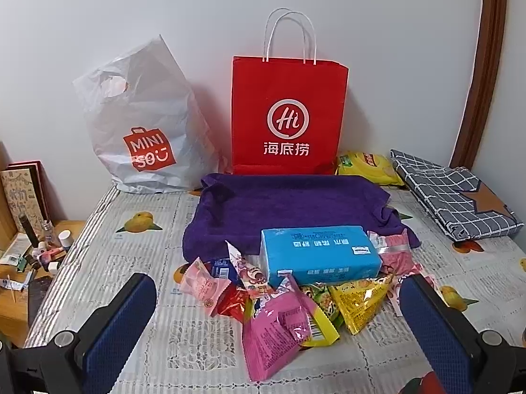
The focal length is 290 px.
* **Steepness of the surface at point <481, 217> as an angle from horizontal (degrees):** 5
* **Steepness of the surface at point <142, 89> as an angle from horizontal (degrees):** 81
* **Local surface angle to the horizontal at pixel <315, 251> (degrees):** 7
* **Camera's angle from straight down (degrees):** 59
